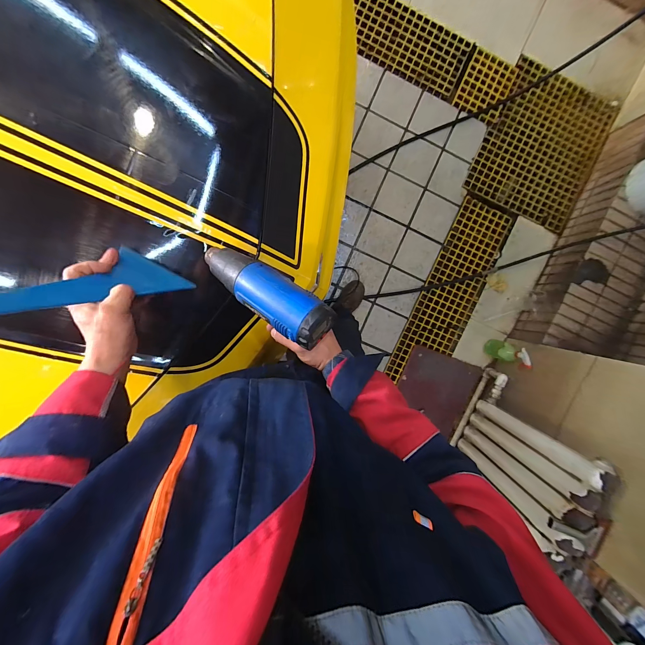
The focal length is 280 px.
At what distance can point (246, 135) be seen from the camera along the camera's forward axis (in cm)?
56.9

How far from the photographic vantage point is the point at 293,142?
60.3 centimetres

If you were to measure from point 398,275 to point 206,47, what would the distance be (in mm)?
1181

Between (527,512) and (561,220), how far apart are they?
5.097ft

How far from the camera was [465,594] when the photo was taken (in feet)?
0.63

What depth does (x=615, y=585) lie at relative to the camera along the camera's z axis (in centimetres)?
76.9

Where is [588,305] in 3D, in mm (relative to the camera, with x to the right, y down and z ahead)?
(1186, -74, 1240)

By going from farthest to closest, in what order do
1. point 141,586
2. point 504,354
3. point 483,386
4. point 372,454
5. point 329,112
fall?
point 483,386 → point 504,354 → point 329,112 → point 372,454 → point 141,586

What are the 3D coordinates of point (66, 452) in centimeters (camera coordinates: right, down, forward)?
(-28.9, 14.7, 31.4)

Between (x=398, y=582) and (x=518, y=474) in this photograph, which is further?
(x=518, y=474)

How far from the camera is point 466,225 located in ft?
4.92

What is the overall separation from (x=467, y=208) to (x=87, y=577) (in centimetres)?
178.8

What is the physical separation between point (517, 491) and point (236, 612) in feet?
4.09

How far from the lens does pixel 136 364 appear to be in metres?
0.56

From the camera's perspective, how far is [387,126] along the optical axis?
1398mm

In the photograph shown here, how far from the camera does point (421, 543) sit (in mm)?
216

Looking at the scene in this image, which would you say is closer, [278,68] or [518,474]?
[278,68]

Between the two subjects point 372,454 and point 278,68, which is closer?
point 372,454

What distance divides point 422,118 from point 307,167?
1.21 meters

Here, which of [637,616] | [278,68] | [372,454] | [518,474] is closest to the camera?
[372,454]

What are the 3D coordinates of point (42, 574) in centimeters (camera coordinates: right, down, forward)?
(-17.3, 15.5, 17.1)

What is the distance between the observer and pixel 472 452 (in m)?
1.27

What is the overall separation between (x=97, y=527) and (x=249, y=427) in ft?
0.42
